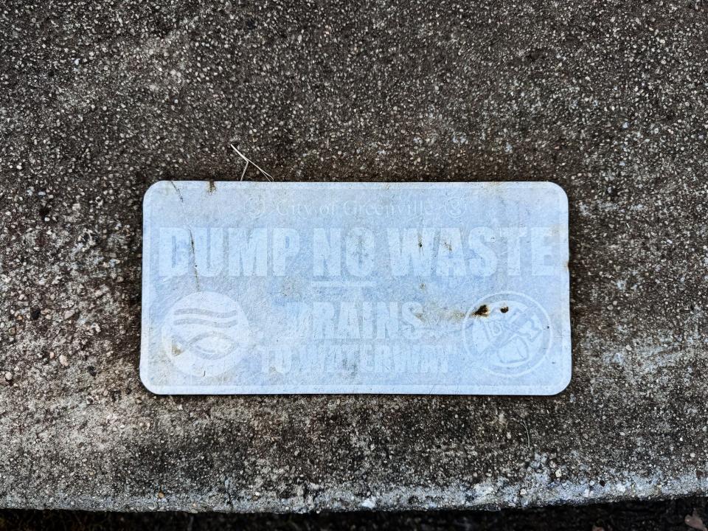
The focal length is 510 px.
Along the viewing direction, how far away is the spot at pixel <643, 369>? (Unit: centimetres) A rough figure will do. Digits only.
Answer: 24
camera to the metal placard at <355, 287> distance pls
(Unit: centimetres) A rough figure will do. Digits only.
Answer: 24
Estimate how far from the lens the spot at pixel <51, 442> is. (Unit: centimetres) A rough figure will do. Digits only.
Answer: 24
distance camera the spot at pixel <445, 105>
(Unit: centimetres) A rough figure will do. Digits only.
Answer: 24
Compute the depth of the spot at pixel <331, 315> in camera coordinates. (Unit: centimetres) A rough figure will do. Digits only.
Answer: 24
